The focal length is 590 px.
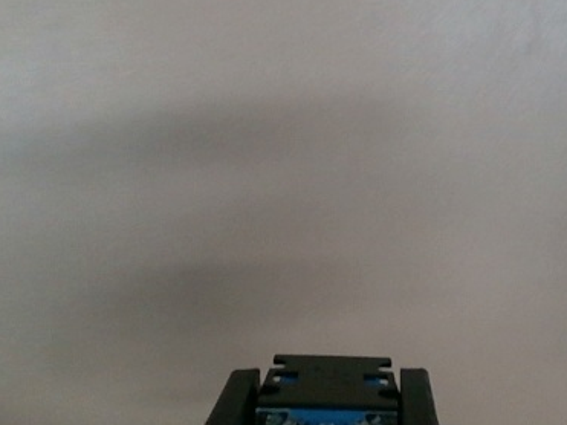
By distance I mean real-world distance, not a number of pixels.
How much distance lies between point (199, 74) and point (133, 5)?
4.7 centimetres

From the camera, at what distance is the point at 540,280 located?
31.3 centimetres

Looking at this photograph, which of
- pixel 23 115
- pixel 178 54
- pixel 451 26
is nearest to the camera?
pixel 451 26

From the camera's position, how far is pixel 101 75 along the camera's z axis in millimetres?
320

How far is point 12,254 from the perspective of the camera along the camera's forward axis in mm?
353

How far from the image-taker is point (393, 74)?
0.297m

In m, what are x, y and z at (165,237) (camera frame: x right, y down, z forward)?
(-0.063, 0.013, 0.338)

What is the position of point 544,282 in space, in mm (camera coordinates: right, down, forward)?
(144, 39, 313)

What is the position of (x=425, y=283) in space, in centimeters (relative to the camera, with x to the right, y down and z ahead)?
(7.9, 3.9, 32.3)

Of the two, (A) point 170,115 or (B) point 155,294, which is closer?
(A) point 170,115

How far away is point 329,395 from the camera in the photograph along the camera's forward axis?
144mm

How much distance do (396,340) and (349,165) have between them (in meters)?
0.104

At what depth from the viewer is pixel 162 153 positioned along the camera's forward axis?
326 mm

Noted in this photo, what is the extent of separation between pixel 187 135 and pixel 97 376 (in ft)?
0.506

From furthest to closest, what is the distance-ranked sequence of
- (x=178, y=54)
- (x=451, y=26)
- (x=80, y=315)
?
(x=80, y=315), (x=178, y=54), (x=451, y=26)

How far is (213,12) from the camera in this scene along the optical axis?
11.94 inches

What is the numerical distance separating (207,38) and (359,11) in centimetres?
7.9

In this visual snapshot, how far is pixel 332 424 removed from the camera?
13.8 centimetres

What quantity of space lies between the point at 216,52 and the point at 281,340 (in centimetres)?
16.2

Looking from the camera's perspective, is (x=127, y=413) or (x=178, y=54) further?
(x=127, y=413)

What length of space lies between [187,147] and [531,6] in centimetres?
19.2

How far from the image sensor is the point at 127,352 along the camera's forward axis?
359mm

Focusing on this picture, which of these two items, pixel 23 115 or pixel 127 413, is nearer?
pixel 23 115
